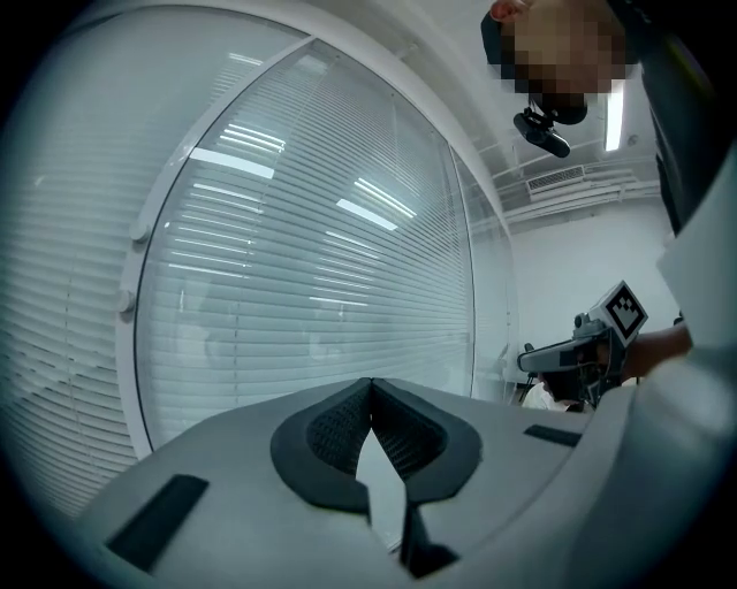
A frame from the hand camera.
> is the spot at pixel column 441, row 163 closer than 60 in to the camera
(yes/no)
yes
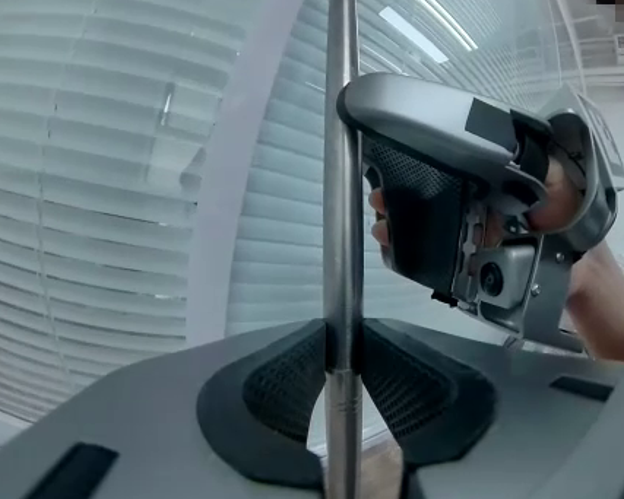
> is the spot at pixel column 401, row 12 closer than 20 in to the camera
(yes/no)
yes
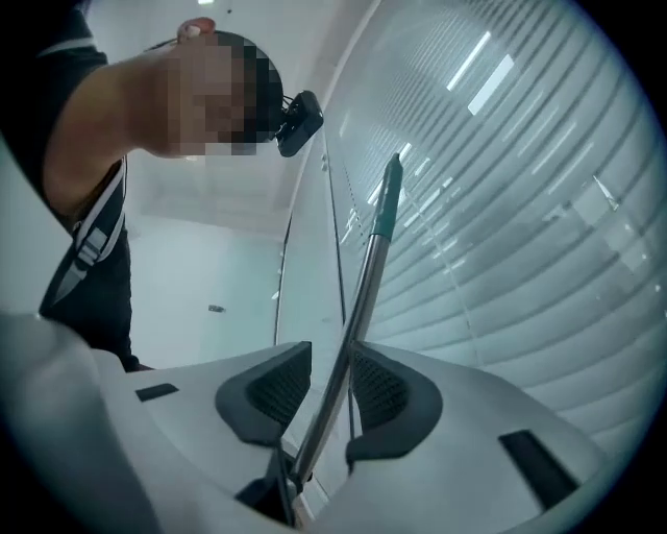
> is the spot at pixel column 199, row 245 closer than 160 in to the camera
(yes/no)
yes
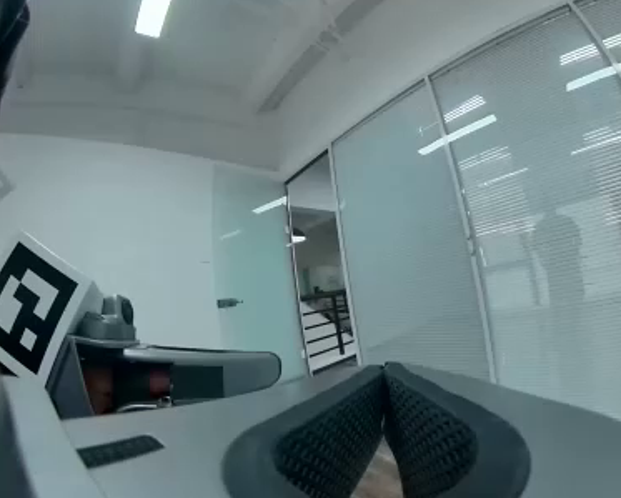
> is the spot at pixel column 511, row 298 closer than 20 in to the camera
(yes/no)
no
